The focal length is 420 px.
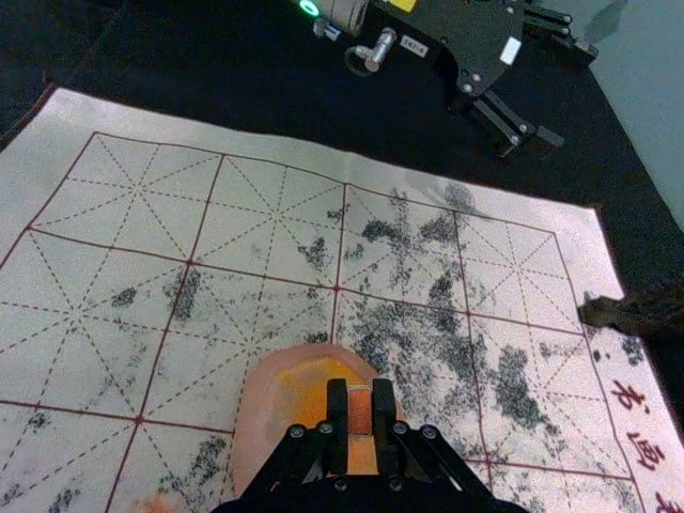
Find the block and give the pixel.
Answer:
[360, 410]

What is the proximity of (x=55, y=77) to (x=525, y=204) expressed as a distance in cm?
41.9

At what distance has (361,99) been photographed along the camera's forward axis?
417 millimetres

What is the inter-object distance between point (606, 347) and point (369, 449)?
0.756 feet

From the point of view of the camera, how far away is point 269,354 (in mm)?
253

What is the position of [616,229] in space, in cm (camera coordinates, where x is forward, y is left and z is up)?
(40.1, -26.6, 2.6)

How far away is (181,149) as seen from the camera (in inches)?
12.82

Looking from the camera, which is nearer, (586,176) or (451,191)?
(451,191)

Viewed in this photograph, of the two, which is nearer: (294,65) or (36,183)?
(36,183)

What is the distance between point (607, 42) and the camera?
1.893 ft

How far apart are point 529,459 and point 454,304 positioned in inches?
4.25

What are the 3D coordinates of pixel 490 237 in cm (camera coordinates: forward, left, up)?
(35.3, -12.7, 1.6)

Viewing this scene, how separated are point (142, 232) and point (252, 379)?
0.126 metres

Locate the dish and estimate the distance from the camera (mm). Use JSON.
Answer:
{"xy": [259, 406], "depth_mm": 225}

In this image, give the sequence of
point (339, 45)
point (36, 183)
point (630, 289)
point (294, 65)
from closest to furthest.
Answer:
point (36, 183) → point (630, 289) → point (294, 65) → point (339, 45)

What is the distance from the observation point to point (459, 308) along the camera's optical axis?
1.002ft

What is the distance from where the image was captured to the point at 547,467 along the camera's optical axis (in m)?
0.253

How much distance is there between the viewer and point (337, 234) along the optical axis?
314 millimetres

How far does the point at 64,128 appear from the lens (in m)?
0.312
